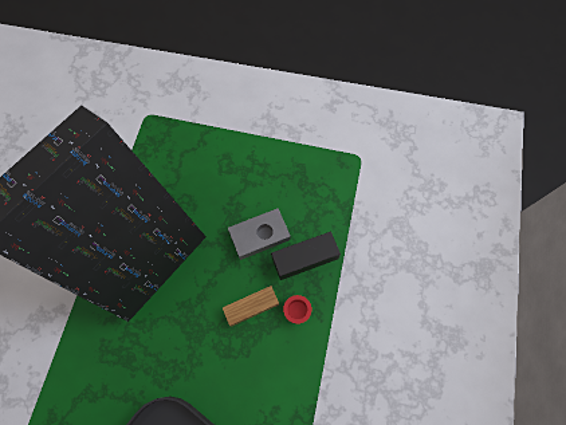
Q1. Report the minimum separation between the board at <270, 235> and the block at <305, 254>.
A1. Approximately 1.3 cm.

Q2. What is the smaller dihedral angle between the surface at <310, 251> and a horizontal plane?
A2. Approximately 0°.

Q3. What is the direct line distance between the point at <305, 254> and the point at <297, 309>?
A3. Approximately 6.8 cm.

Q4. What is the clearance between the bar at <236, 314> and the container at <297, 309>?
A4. Approximately 0.7 cm.

